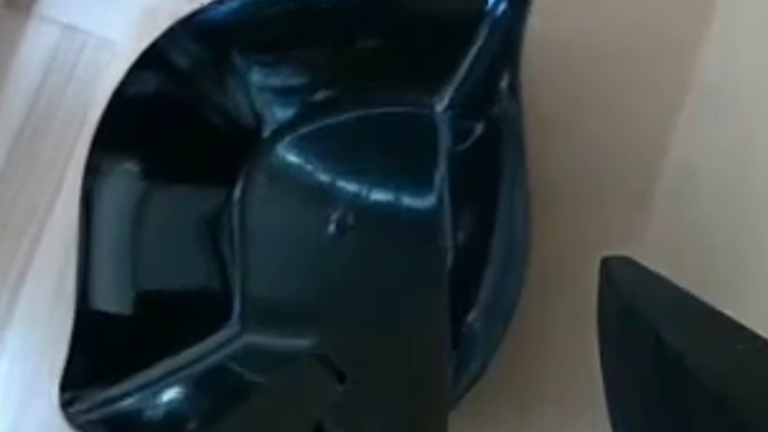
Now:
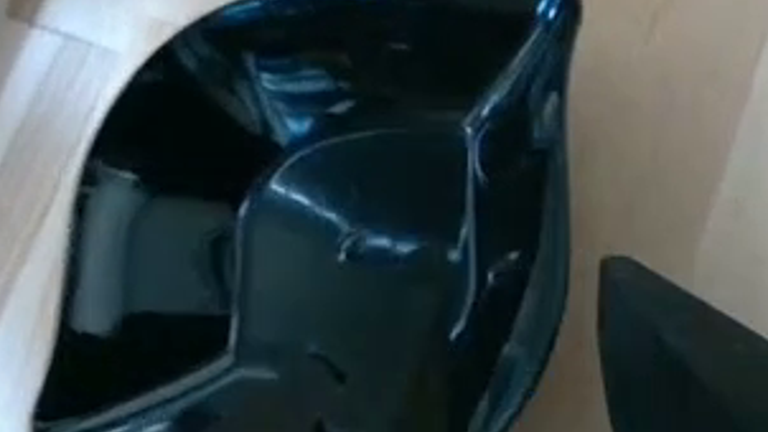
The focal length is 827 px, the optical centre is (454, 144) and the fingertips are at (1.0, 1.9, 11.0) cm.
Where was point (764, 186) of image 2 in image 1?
[707, 154]
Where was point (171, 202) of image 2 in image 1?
[170, 189]
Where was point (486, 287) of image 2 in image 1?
[457, 252]
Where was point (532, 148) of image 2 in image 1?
[490, 124]
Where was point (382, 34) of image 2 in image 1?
[354, 30]
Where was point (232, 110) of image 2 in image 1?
[223, 102]
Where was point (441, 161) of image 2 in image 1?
[414, 137]
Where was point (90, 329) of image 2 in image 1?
[104, 307]
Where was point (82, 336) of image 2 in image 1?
[98, 314]
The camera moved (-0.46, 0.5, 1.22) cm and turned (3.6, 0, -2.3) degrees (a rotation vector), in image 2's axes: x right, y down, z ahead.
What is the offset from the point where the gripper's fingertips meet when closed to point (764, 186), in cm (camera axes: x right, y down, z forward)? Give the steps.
Match in image 1: (707, 154)
Lens distortion: small
With the camera's turn undone = (707, 154) rotated by (-3.6, 0, 2.3) degrees = (706, 216)
Parallax in x = 706 - 764 = -58 px
Pixels from centre = 706 - 454 = 252 px
Depth = (focal length × move right - pixels from centre × move ahead) / parallax = (827 × (-0.46) - 252 × 1.22) / (-58) = (-380.42 - 307.44) / (-58) = -687.86 / (-58) = 11.9 cm
Right of the camera = (x - centre x) × depth / focal length = (764 - 454) × 11.9 / 827 = 4.5 cm
Down from the camera = (y - centre y) × depth / focal length = (186 - 144) × 11.9 / 827 = 0.6 cm
Offset = (right, down, depth) - fingertips = (4.5, 0.6, 11.9) - (1.0, 1.9, 11.0) = (3.5, -1.3, 0.9) cm
Is that point where the fingertips would close? maybe
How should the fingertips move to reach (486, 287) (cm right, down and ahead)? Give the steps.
Match in image 1: (457, 252)
Lens distortion: small
With the camera's turn undone = (457, 252) rotated by (-3.6, 0, 2.3) degrees = (452, 305)
Parallax in x = 452 - 486 = -34 px
Pixels from centre = 452 - 454 = -2 px
Depth = (focal length × move right - pixels from centre × move ahead) / parallax = (827 × (-0.46) - (-2) × 1.22) / (-34) = (-380.42 - (-2.44)) / (-34) = -377.98 / (-34) = 11.1 cm
Right of the camera = (x - centre x) × depth / focal length = (486 - 454) × 11.1 / 827 = 0.4 cm
Down from the camera = (y - centre y) × depth / focal length = (287 - 144) × 11.1 / 827 = 1.9 cm
Offset = (right, down, depth) - fingertips = (0.4, 1.9, 11.1) - (1.0, 1.9, 11.0) = (-0.6, 0.0, 0.1) cm
Is that point where the fingertips would close? yes
